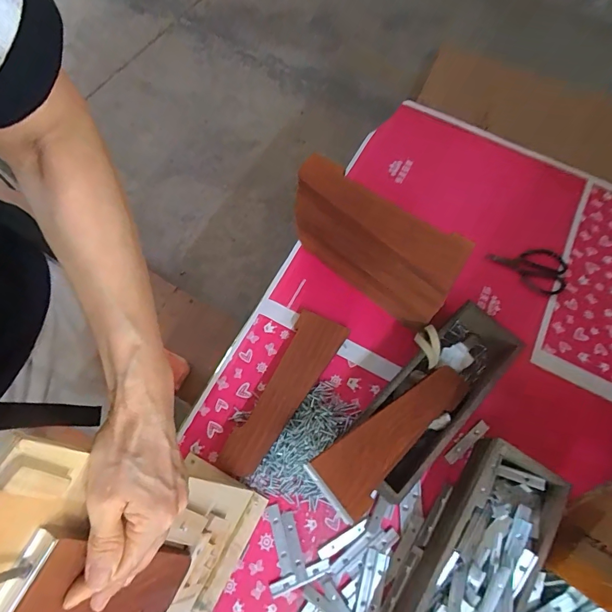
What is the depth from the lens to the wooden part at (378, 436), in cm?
48.5
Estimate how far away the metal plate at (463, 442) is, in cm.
54.6
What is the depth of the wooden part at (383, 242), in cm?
56.4
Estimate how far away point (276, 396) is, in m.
0.55
